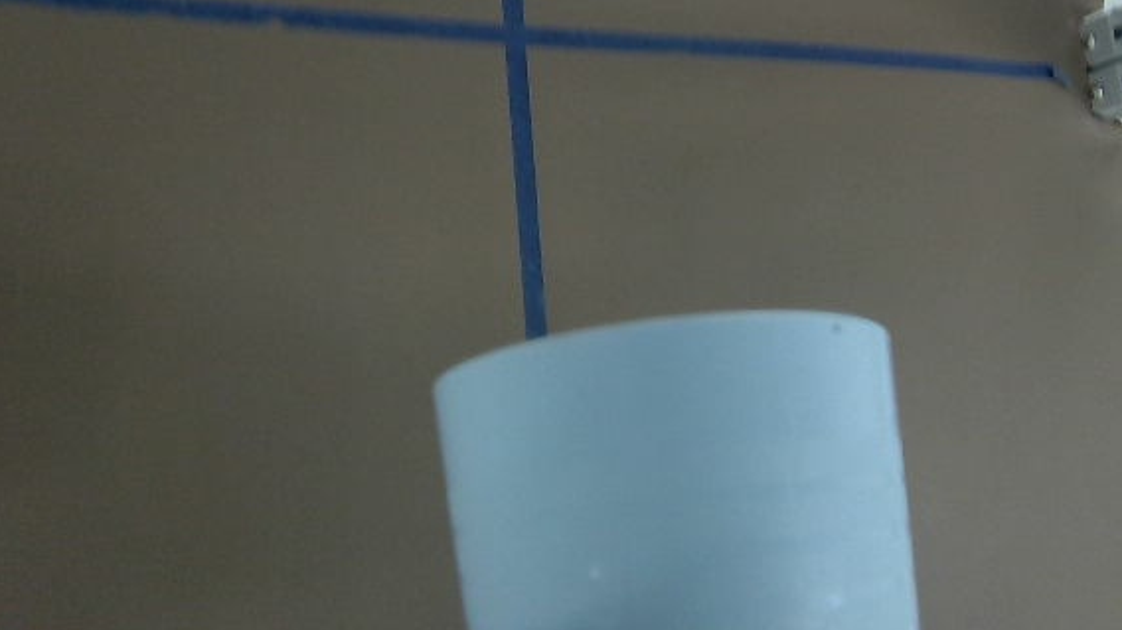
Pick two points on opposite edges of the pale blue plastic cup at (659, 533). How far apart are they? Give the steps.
Physical size: about 6.6 cm
Edges: (457, 553), (905, 510)
Apparent size = sqrt((905 - 457)^2 + (553 - 510)^2) = 450 px
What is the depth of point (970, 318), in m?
0.503
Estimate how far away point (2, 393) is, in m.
0.315
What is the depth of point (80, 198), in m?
0.334
